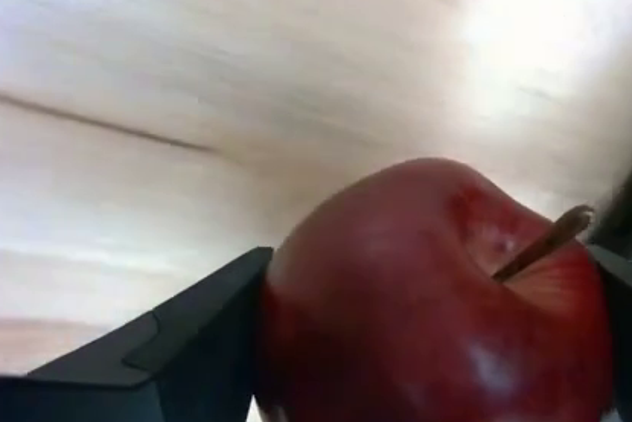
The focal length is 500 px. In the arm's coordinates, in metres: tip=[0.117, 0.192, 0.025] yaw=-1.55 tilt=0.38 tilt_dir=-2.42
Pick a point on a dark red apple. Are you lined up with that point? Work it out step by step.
Dark red apple: pixel (430, 299)
Spot straight below the gripper: (397, 179)
Gap right in the picture ~ -0.011 m, after correcting for the viewing angle (in raw pixels, the point is right of the landing spot)
Gap up in the picture ~ 0.023 m, after correcting for the viewing angle (in raw pixels, the point is below the landing spot)
Picture right, in the arm's axes = (cos(yaw), sin(yaw)) = (cos(-1.55), sin(-1.55)) = (0.021, -1.000)
Picture up, in the arm's axes = (-sin(yaw), cos(yaw)) = (1.000, 0.021)
Move = gap right * picture right + gap up * picture up = -0.011 * (0.021, -1.000) + 0.023 * (1.000, 0.021) = (0.023, 0.011) m
Goal = tip + move = (0.117, 0.192) + (0.023, 0.011) = (0.140, 0.203) m
Length of the move = sqrt(0.023**2 + 0.011**2) = 0.025 m
Lined up (within 0.02 m)? 0.025 >= 0.02, so no
